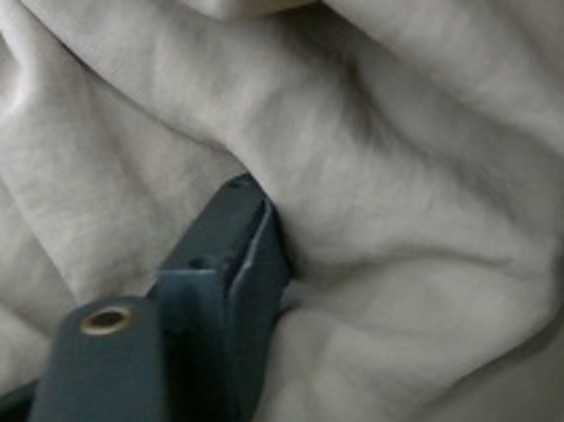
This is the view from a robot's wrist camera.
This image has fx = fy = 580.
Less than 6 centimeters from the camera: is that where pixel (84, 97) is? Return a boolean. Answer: false
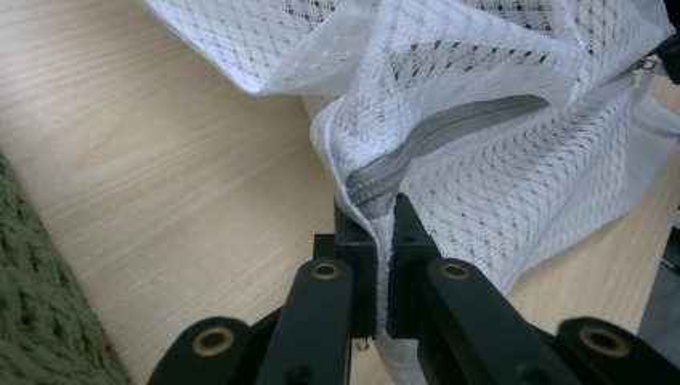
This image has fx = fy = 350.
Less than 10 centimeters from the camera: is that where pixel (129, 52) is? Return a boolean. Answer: false
